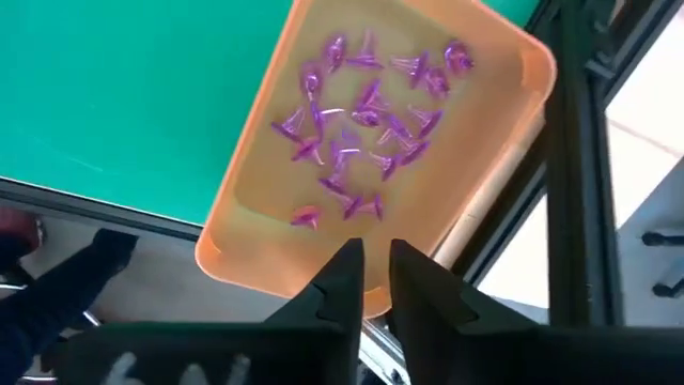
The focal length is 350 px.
To reach the purple hat-shaped trinket at column 336, row 44, the hand has to go left.
The remaining forward travel before the fingers are even with the shallow orange bin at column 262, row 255 is 11.6 centimetres.
The forward offset of the small translucent purple trinket at column 429, row 118 from the gripper's fingertips along the gripper's pointing direction is 14.7 centimetres.
